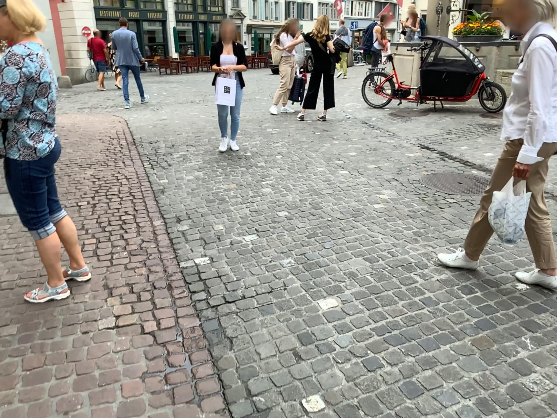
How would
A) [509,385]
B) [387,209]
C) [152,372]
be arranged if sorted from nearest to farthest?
[509,385], [152,372], [387,209]

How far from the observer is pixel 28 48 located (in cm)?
224

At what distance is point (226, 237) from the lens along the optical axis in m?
3.49

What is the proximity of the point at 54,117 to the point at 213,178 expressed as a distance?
8.04 ft

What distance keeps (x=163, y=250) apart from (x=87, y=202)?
143 centimetres

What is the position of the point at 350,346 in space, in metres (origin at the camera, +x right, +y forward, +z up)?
(0.37, 2.24, -0.66)

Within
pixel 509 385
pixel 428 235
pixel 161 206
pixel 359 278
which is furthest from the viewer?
pixel 161 206

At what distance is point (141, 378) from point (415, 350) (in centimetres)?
127

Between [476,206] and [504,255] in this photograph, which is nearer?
[504,255]

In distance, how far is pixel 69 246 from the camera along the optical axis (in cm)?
269

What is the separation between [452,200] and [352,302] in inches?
75.9

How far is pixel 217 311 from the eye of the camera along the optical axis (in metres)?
2.60

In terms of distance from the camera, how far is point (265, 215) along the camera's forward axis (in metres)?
3.84

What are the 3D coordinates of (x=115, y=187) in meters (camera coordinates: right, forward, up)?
(-1.63, 4.76, 0.23)

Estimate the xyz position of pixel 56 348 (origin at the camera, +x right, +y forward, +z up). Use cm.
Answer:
(-107, 229, -69)

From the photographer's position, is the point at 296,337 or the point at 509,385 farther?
the point at 296,337

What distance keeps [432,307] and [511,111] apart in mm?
1106

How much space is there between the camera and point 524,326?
229 centimetres

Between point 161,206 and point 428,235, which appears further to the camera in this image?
point 161,206

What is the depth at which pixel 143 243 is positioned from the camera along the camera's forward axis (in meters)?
3.46

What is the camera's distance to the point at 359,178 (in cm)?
465

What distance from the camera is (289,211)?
389 centimetres

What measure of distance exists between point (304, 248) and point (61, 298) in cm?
157
